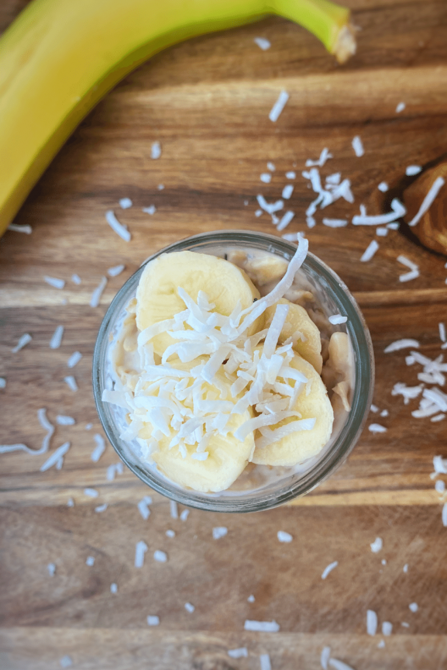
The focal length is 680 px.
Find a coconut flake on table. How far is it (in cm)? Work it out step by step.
Location: (381, 217)
Edge pixels: (353, 222), (406, 209)
Size in pixels = √((406 − 353)² + (222 − 209)²) = 55 px
Real size ≈ 1.8 cm
Distance = focal length × real size ÷ size in pixels = 680 × 1.8 ÷ 55 = 22.3 cm
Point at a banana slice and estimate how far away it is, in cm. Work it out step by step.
Location: (216, 447)
Edge pixels: (194, 490), (222, 369)
Size in pixels = √((222 − 194)² + (490 − 369)²) = 124 px
Real size ≈ 3.1 cm
Distance = focal length × real size ÷ size in pixels = 680 × 3.1 ÷ 124 = 17.0 cm
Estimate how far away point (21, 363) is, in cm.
23.4
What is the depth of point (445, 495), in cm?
22.1
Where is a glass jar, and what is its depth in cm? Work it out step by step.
Location: (291, 477)
Edge pixels: (159, 492), (330, 269)
Size in pixels = √((330 − 159)² + (492 − 269)²) = 281 px
Real size ≈ 7.6 cm
Distance = focal length × real size ÷ size in pixels = 680 × 7.6 ÷ 281 = 18.4 cm
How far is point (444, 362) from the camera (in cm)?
22.0
